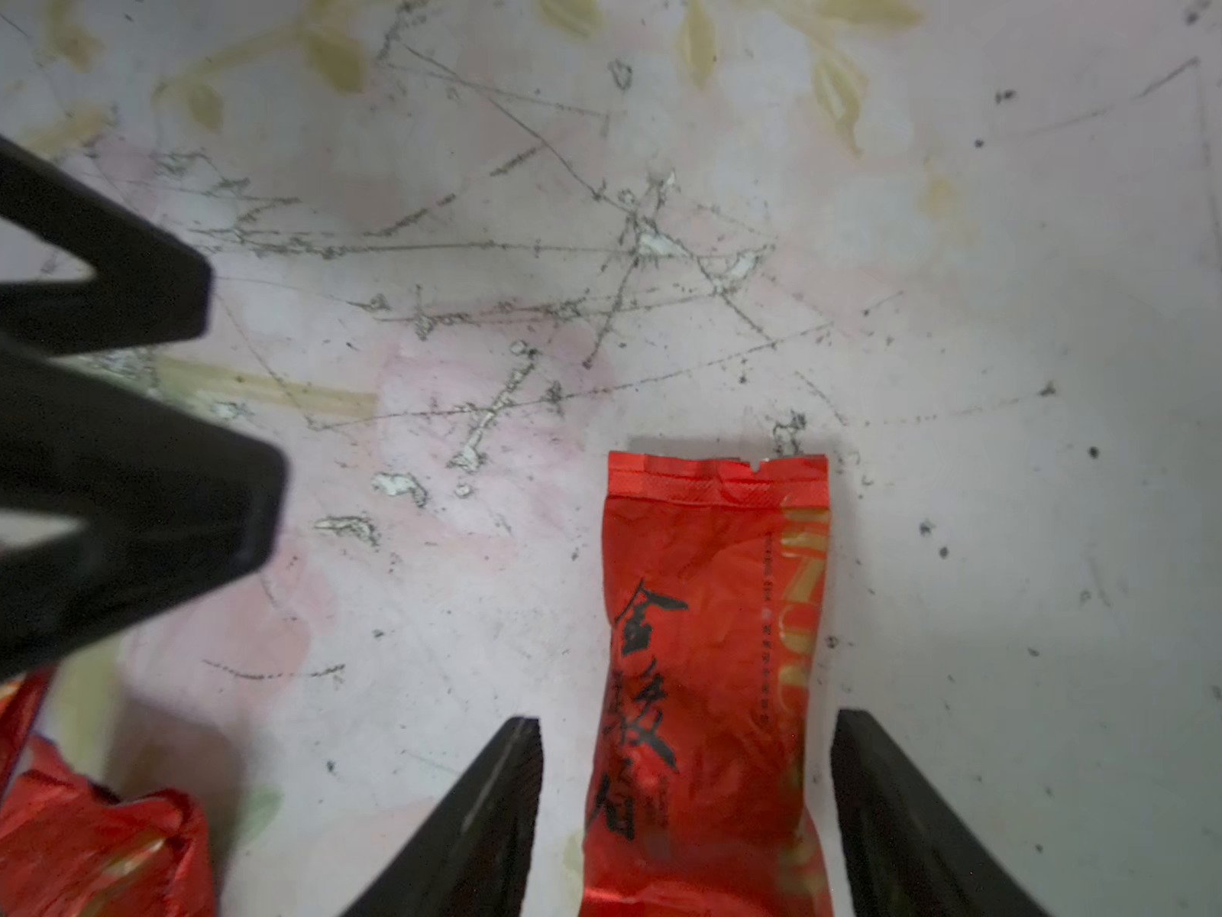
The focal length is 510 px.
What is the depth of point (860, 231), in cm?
13.5
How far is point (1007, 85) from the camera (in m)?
0.133
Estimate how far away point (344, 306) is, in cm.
15.6
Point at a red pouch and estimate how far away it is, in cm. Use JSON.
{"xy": [700, 832], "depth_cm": 9.9}
